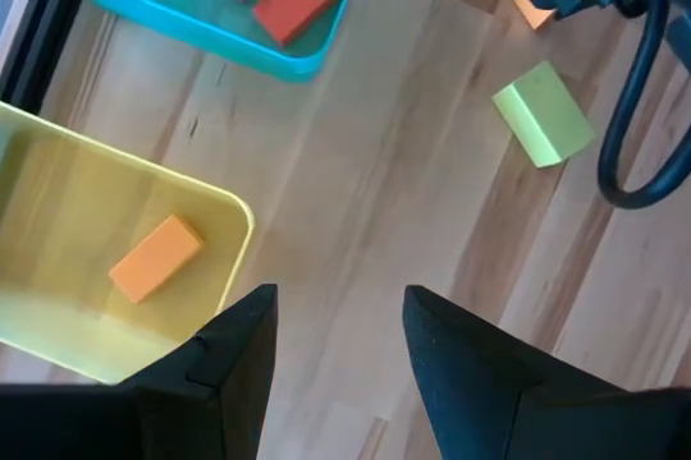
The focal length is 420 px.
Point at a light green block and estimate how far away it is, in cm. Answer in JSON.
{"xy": [541, 113], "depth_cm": 26.1}
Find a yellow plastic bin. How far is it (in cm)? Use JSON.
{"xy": [35, 205], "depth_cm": 29.2}
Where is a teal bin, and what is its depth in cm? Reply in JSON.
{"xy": [294, 63], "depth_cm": 22.9}
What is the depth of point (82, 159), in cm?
29.1
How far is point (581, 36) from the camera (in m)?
0.29
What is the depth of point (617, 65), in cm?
29.0
